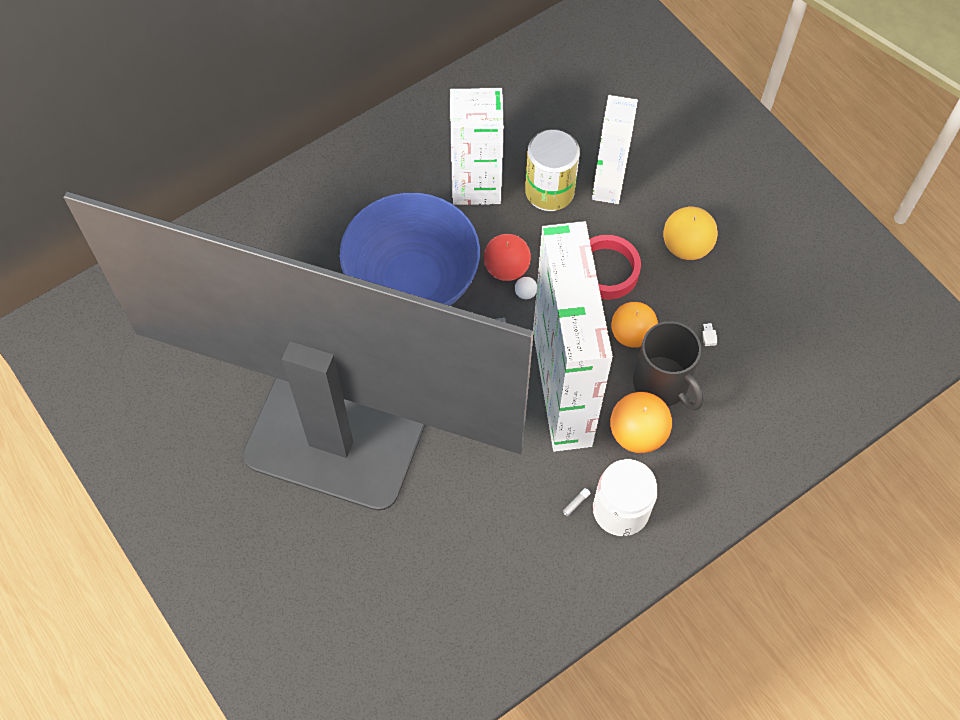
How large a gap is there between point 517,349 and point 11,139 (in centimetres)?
75.8

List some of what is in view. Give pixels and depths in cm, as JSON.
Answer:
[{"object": "ball", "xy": [526, 288], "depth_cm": 180.1}, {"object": "mug", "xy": [671, 356], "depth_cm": 177.4}]

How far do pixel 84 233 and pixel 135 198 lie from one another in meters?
0.47

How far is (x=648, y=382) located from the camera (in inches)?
67.17

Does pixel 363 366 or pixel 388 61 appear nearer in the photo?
pixel 363 366

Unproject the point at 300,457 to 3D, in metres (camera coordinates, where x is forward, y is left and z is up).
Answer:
(1.709, 0.242, -0.131)

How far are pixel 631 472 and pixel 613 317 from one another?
26.0 centimetres

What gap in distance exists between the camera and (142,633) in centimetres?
238.4

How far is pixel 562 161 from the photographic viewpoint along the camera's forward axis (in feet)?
5.90

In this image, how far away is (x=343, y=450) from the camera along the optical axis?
66.35 inches

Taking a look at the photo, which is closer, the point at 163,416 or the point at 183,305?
the point at 183,305

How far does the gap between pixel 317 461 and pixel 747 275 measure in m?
0.68

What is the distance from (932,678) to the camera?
235.4 cm

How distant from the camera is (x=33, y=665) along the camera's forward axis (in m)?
2.36

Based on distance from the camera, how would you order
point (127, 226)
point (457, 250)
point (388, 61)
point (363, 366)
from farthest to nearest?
1. point (388, 61)
2. point (457, 250)
3. point (363, 366)
4. point (127, 226)

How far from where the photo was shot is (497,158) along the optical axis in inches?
70.46

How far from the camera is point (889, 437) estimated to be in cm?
256.3

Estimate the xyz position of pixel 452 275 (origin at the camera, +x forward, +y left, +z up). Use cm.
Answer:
(183.0, 4.0, 12.2)
